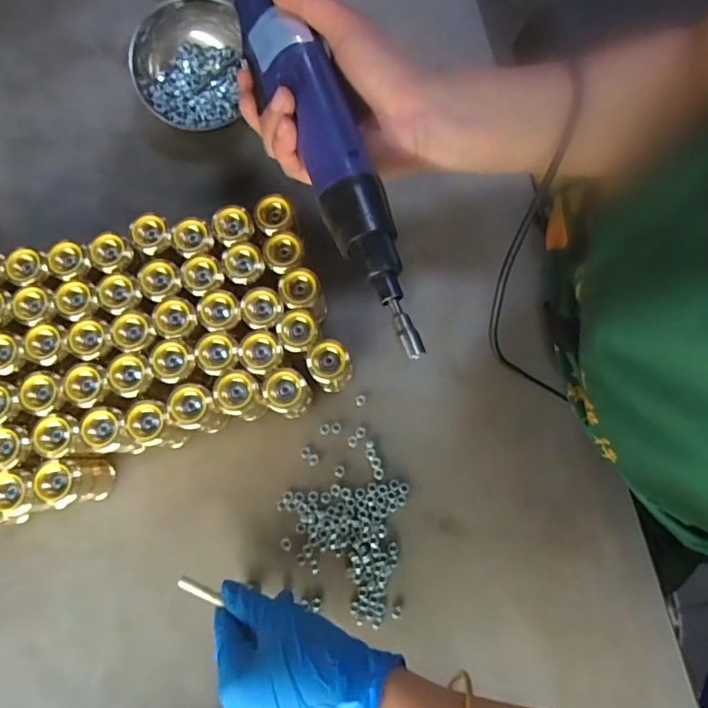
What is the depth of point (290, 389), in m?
0.37
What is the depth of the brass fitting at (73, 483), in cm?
38.2
